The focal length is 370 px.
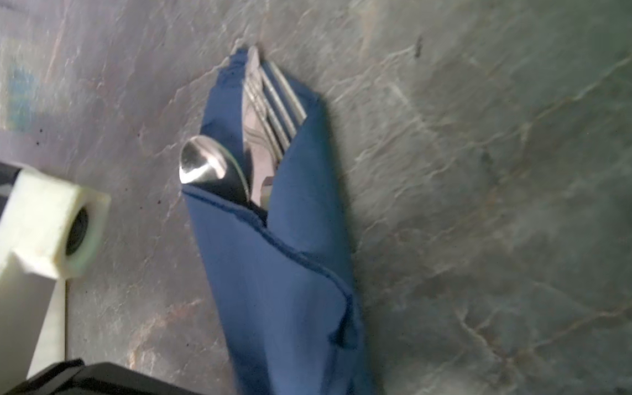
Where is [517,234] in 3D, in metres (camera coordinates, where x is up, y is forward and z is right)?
(-0.009, 0.099, 0.050)

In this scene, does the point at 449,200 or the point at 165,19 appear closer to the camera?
the point at 449,200

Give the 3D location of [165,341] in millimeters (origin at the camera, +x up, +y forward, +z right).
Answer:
(-80, 206, -89)

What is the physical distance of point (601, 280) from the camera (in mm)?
89

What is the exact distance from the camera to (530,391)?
97 millimetres

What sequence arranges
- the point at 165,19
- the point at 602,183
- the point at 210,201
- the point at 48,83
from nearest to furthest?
the point at 602,183 → the point at 210,201 → the point at 165,19 → the point at 48,83

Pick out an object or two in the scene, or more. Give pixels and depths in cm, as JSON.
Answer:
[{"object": "utensils", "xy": [260, 129], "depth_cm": 14.8}]

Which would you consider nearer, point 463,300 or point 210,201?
point 463,300

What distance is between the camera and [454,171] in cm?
10.9

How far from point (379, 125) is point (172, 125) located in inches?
4.84

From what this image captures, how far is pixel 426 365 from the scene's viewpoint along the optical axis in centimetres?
11.3

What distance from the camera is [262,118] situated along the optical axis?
14.9cm

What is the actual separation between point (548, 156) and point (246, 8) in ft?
0.41

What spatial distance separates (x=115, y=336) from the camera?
249 mm

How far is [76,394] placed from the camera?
11.5 cm

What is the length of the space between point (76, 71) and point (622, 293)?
1.116 feet

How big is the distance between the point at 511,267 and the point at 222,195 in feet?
0.34

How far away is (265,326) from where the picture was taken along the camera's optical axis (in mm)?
133
